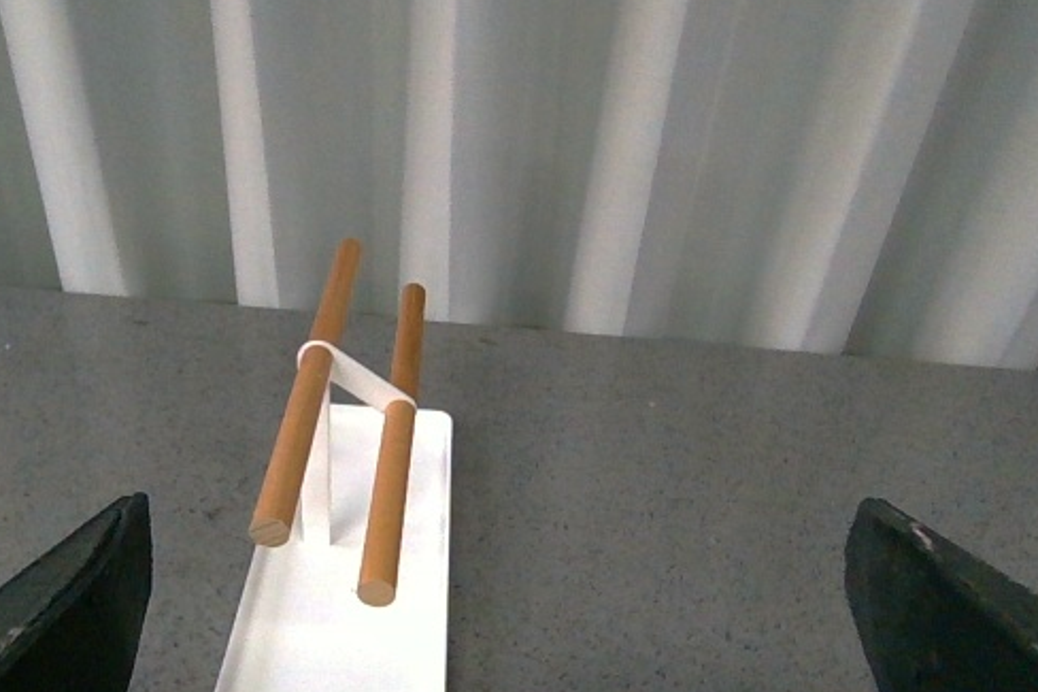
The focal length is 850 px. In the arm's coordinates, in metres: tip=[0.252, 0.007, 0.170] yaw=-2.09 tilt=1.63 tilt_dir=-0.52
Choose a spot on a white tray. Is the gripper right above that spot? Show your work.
White tray: at (322, 665)
Spot straight below the gripper: below the picture
Offset right in the picture: about -0.046 m
Offset up in the picture: about 0.224 m
Picture right, in the arm's axes = (cos(yaw), sin(yaw)) = (cos(-2.09), sin(-2.09)) = (-0.496, -0.868)
Picture up, in the arm's axes = (-sin(yaw), cos(yaw)) = (0.868, -0.496)
Move = offset right * picture right + offset up * picture up = -0.046 * (-0.496, -0.868) + 0.224 * (0.868, -0.496) = (0.217, -0.071) m
Goal = tip + move = (0.252, 0.007) + (0.217, -0.071) = (0.469, -0.064) m
Length of the move = sqrt(0.217^2 + (-0.071)^2) = 0.228 m
Lined up (within 0.02 m)? 0.228 >= 0.02, so no
